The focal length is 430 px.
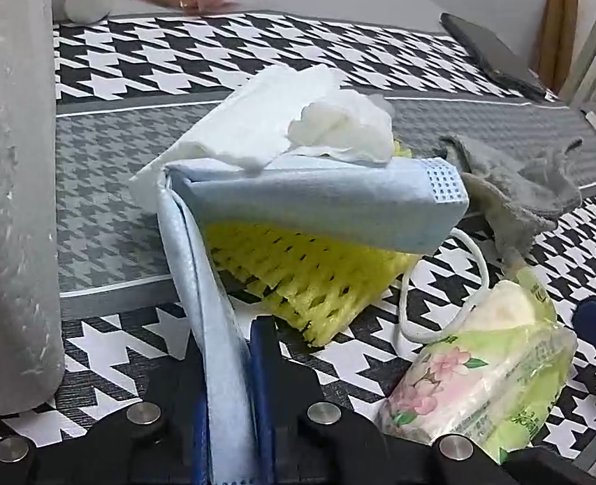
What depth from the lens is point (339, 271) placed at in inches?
5.59

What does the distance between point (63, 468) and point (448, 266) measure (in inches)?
6.44

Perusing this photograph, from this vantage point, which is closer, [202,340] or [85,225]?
[202,340]

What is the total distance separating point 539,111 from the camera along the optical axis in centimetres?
35.2

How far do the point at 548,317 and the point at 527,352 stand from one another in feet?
0.062

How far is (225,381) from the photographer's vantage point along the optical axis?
3.49 inches

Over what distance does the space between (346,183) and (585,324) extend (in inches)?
5.04

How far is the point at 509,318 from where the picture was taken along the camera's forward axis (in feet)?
0.421

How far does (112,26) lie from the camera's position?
254 millimetres

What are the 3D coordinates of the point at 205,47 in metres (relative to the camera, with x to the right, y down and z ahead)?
(-0.058, -0.129, 0.259)

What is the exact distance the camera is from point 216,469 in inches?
3.23

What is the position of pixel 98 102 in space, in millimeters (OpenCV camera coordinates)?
(-100, -71, 194)

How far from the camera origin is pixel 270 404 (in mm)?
84

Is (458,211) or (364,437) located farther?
(458,211)

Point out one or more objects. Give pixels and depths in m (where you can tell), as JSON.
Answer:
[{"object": "yellow foam net", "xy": [298, 271]}, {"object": "light blue face mask", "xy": [319, 201], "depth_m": 0.113}]

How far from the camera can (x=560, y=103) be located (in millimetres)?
400

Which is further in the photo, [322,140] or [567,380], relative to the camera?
[567,380]

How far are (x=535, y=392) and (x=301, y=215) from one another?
9.2 cm
